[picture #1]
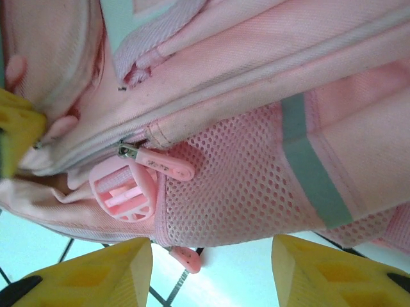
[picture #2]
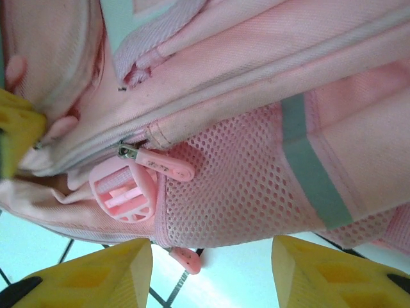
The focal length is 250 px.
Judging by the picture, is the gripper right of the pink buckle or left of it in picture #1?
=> Right.
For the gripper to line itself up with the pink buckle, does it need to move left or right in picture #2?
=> Left.
